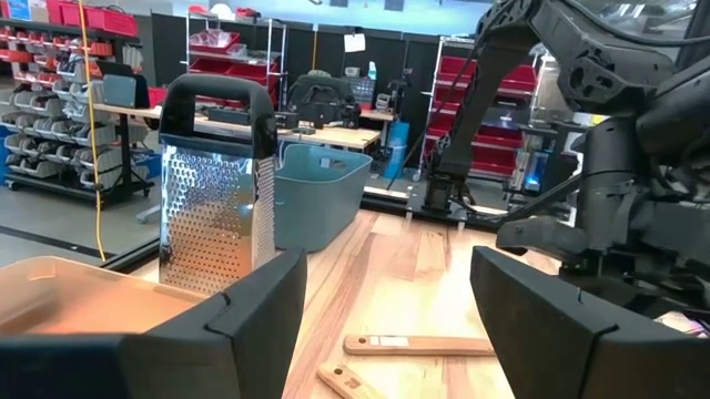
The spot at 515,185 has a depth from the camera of 434 cm.
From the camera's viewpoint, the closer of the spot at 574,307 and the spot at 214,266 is the spot at 574,307.
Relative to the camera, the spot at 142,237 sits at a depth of 241 cm.
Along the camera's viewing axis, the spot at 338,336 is 38 cm out.
